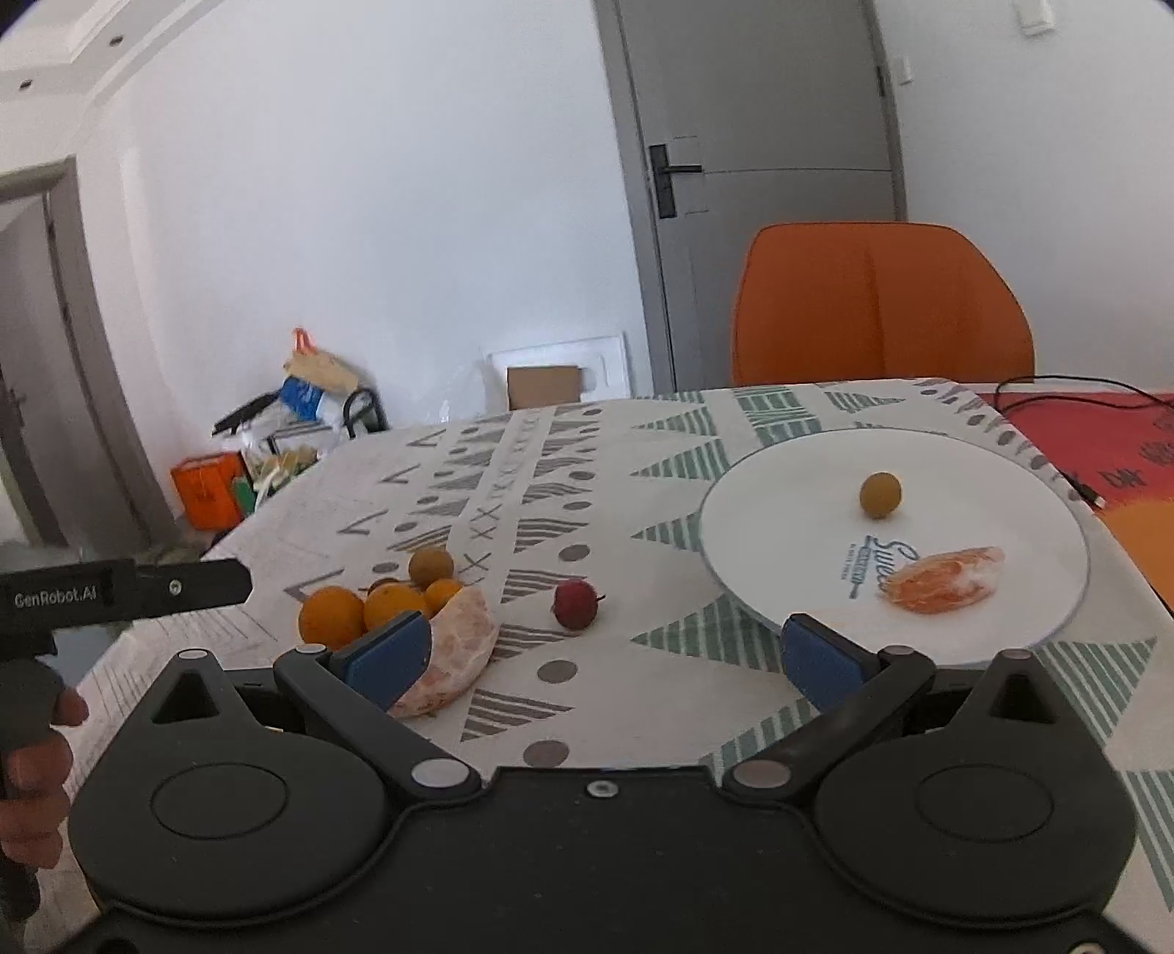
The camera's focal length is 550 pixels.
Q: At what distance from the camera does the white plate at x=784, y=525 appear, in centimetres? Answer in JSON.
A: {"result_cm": 29.4}
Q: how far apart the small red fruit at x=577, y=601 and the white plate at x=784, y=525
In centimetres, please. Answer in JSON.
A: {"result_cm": 12.3}
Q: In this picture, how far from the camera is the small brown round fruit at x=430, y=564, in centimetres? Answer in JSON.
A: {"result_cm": 31.1}
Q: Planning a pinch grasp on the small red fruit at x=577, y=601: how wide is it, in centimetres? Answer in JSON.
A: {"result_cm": 2.3}
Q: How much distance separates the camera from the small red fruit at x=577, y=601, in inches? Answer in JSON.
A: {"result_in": 10.4}
